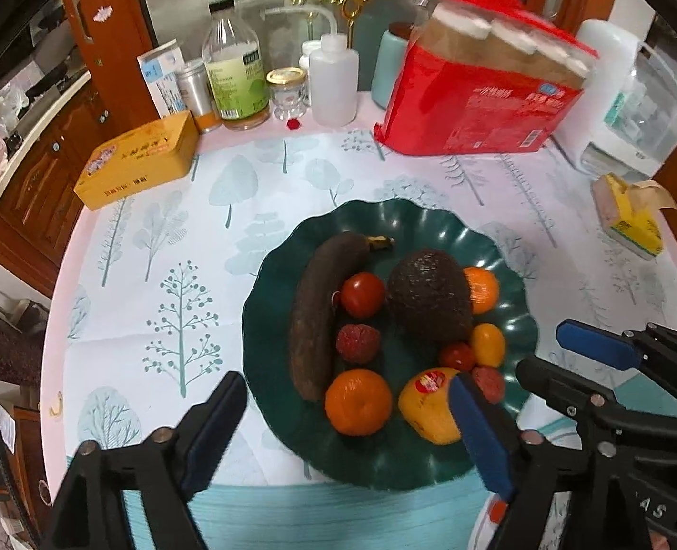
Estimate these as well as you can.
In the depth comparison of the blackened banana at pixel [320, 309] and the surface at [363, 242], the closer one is the blackened banana at pixel [320, 309].
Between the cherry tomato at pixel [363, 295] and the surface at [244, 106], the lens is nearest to the cherry tomato at pixel [363, 295].
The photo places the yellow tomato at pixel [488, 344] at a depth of 20 cm.
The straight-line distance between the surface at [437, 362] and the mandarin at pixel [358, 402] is 8 cm.
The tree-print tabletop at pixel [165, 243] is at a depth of 28 cm.
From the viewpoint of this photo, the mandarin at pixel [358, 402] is 17 cm away.
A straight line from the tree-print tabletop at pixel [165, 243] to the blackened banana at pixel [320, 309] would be 20 cm long.
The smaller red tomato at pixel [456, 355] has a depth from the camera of 20 cm.
